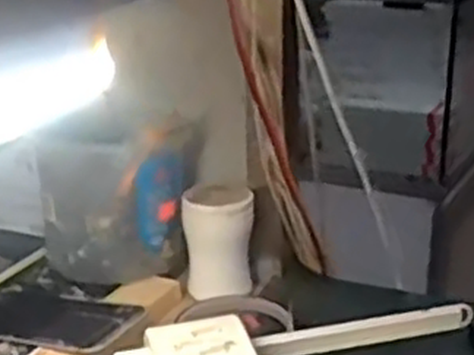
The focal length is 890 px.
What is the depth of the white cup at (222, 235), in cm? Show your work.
Endpoints: (214, 183), (214, 297)
Actual size ≈ 8.9 cm
Apparent size = 297 - 183 = 114 px
Distance = focal length × actual size / apparent size = 890 × 8.9 / 114 = 69.5 cm
